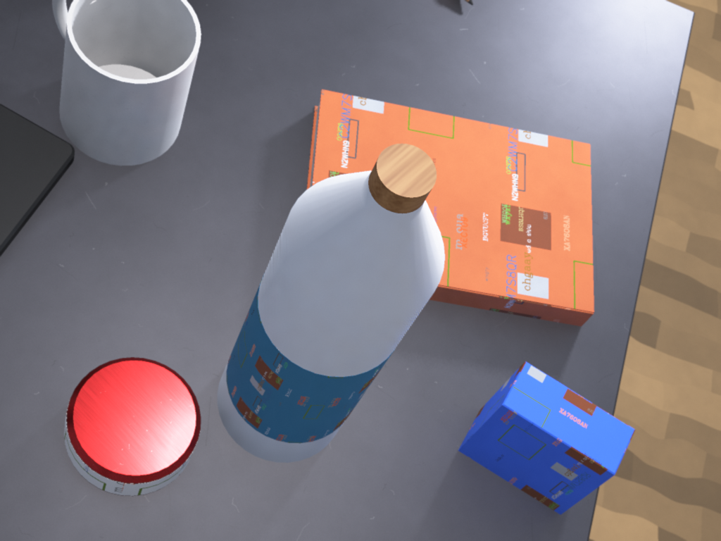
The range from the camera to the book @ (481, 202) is 97.5 centimeters.
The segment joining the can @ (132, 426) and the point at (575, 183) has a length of 40.0 centimeters.
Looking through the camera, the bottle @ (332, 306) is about 66.5 centimeters away.
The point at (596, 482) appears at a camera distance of 84.3 centimeters.
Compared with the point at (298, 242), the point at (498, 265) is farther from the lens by 28.5 centimeters.
